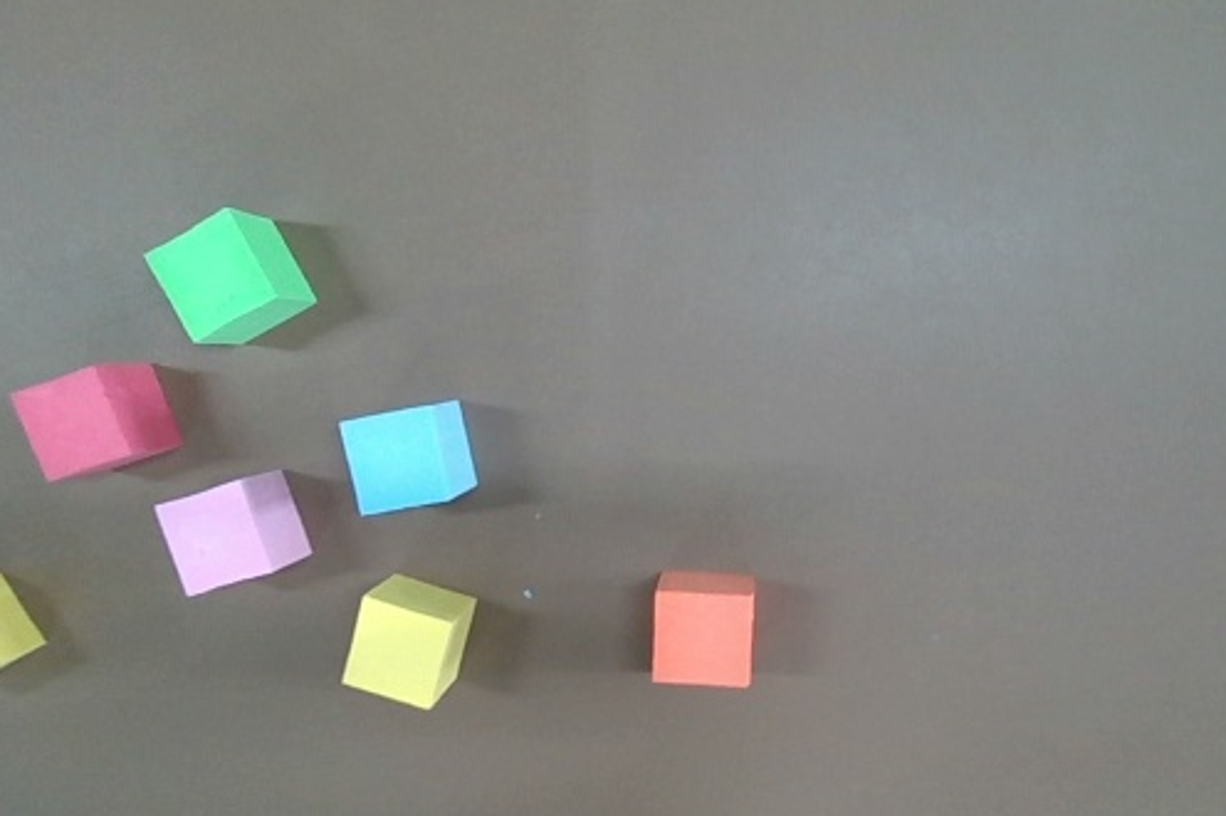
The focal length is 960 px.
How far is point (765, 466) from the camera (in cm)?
63.7
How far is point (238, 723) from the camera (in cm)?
69.0
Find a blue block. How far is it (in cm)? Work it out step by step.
Position in the image: (409, 456)
Endpoints: (351, 470), (467, 447)
Size in pixels = √((467 - 351)² + (470 - 447)²) = 118 px
Physical size ≈ 7.2 cm
Depth = focal length · physical size / size in pixels = 960 · 7.2 / 118 = 58.6 cm
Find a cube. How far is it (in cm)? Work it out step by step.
Position in the image: (233, 278)
Endpoints: (177, 309), (288, 245)
Size in pixels = √((288 - 177)² + (309 - 245)²) = 128 px
Physical size ≈ 7.7 cm
Depth = focal length · physical size / size in pixels = 960 · 7.7 / 128 = 57.8 cm
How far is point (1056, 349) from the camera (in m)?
0.613
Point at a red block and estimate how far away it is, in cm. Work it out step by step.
Position in the image: (95, 419)
Endpoints: (81, 372), (113, 468)
Size in pixels = √((113 - 81)² + (468 - 372)²) = 101 px
Physical size ≈ 6.1 cm
Depth = focal length · physical size / size in pixels = 960 · 6.1 / 101 = 58.0 cm
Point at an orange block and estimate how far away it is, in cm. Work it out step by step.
Position in the image: (700, 609)
Endpoints: (657, 626), (753, 631)
Size in pixels = √((753 - 657)² + (631 - 626)²) = 96 px
Physical size ≈ 6.0 cm
Depth = focal length · physical size / size in pixels = 960 · 6.0 / 96 = 60.0 cm
